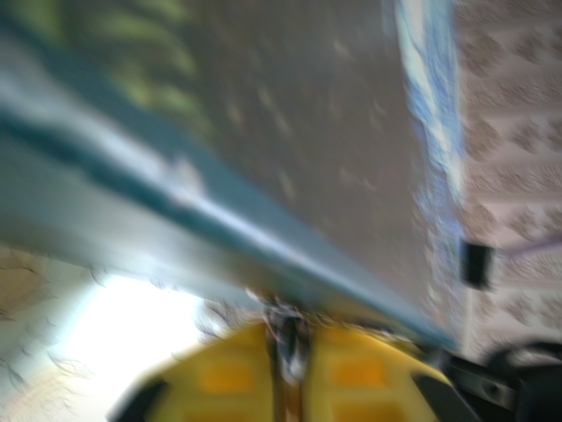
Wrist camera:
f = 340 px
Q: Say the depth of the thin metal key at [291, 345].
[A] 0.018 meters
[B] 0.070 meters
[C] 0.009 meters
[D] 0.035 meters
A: [B]
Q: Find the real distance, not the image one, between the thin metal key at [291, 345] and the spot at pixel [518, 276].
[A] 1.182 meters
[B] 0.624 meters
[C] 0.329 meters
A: [B]
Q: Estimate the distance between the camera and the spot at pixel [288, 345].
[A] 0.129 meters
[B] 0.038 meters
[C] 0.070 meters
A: [C]
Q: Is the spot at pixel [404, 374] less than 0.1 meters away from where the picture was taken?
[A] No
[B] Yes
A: [B]
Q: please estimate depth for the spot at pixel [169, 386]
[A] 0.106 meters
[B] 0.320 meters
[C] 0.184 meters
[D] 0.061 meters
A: [D]
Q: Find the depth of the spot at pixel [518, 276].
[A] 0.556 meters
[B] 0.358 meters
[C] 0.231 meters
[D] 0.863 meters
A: [A]
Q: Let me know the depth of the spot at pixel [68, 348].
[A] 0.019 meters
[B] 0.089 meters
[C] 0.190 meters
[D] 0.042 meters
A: [B]
